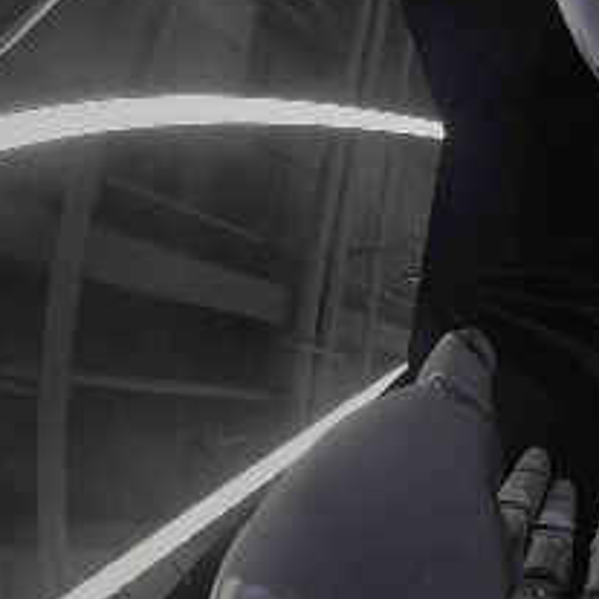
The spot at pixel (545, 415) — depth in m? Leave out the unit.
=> 0.83
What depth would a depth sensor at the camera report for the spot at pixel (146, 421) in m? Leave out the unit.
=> 2.33
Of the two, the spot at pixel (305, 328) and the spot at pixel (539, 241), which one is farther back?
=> spot at pixel (305, 328)
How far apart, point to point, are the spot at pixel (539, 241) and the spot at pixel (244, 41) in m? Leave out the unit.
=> 2.09
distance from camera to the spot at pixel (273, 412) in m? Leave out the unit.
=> 2.73
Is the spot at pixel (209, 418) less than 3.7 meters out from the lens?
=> yes
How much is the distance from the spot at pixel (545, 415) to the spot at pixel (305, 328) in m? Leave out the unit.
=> 1.65
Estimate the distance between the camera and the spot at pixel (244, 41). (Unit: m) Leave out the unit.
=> 2.43
